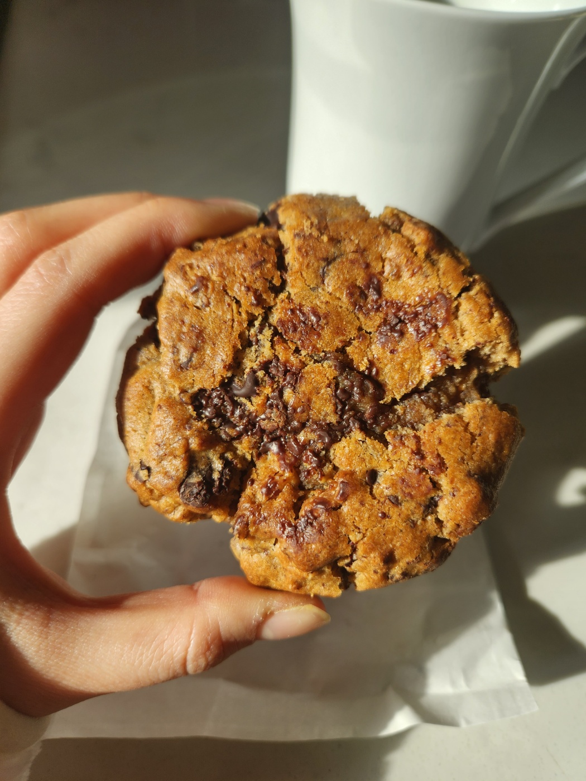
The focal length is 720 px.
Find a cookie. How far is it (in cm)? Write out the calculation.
Pixel: (324, 395)
Edges: (143, 314), (505, 467)
Size in pixels = sqrt((505 - 143)^2 + (467 - 314)^2) = 393 px
Physical size ≈ 8.2 cm
Depth = focal length * physical size / size in pixels = 720 * 8.2 / 393 = 15.0 cm
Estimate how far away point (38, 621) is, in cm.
15.5
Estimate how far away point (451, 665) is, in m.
0.192
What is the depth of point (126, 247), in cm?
18.9
